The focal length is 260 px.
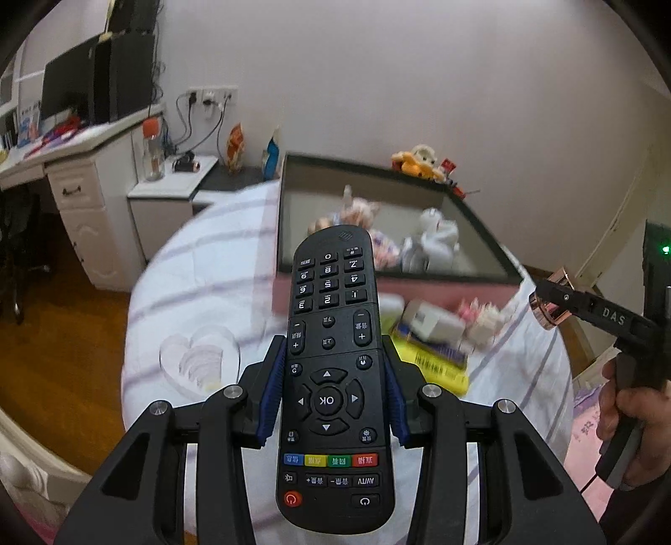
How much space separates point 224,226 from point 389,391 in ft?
0.871

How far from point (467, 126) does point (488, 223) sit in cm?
70.9

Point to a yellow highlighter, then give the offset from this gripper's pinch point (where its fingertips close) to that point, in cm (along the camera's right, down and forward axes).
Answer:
(435, 364), offset (9.1, 4.1, 6.8)

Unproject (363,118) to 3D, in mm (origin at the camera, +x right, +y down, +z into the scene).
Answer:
(155, -714, 1012)

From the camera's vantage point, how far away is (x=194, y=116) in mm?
896

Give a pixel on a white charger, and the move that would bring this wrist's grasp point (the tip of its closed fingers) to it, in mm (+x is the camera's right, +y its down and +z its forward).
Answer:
[433,324], offset (87, 6, 70)

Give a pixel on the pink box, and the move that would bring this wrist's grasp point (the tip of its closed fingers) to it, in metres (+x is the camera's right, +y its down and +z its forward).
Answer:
[390, 288], offset (0.052, -0.024, 0.086)

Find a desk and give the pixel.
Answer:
(80,177)

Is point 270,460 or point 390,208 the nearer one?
point 270,460

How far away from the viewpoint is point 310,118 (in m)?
0.999

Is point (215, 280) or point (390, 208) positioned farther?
point (390, 208)

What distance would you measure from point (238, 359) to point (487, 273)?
316 millimetres

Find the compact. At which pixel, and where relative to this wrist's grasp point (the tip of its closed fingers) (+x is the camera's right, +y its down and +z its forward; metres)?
[547,307], offset (0.210, -0.004, 0.052)

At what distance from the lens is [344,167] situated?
0.367 meters

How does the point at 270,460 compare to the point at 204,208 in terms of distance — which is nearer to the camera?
the point at 270,460

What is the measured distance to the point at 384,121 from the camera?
3.354ft

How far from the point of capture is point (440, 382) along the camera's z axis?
0.188m

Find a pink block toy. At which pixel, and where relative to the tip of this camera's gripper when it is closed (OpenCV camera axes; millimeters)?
[479,318], offset (150, 8, 94)

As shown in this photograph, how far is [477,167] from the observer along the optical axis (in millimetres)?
1182

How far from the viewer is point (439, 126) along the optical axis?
3.379 feet

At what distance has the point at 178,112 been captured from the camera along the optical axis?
2.838ft

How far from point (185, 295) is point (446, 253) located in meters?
0.260

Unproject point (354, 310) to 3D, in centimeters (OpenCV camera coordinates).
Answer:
(1.1, 1.5, 11.0)
